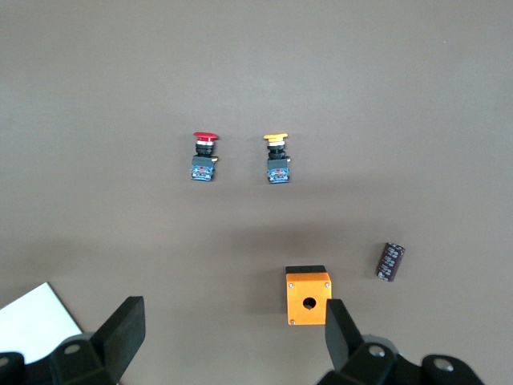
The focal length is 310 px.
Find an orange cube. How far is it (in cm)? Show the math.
Location: (309, 295)
Edge pixels: (309, 266), (309, 325)
Size in the image = 325 - 266 = 59 px
True size ≈ 9.6 cm
Depth = focal length × true size / size in the image = 310 × 9.6 / 59 = 50.4 cm
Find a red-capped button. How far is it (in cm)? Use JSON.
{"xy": [204, 156], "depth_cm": 51.0}
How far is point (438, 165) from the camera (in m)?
0.519
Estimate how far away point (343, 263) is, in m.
0.559
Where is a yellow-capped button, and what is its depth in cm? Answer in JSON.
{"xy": [276, 158], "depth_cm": 50.3}
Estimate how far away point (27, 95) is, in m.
0.525
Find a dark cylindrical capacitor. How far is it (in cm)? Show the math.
Location: (391, 261)
Edge pixels: (382, 279), (396, 244)
Size in the image = √((396 - 382)² + (279 - 244)²) = 38 px
True size ≈ 6.5 cm
Depth = focal length × true size / size in the image = 310 × 6.5 / 38 = 53.0 cm
